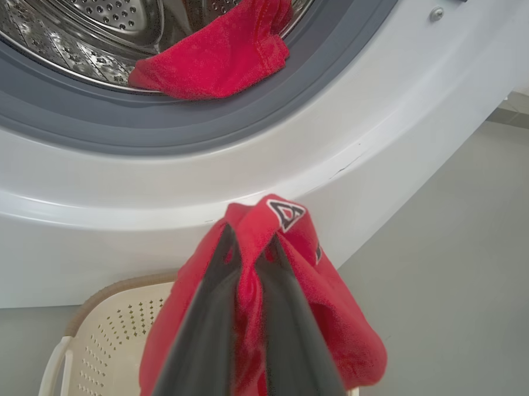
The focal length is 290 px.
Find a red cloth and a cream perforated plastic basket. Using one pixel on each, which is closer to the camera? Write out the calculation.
Red cloth: pixel (233, 52), depth ≈ 22.2 cm
Cream perforated plastic basket: pixel (98, 364), depth ≈ 33.9 cm
Compare the depths: 22.2 < 33.9
Answer: red cloth
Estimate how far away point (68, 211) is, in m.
0.25
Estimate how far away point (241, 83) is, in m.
0.22
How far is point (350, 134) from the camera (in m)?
0.24
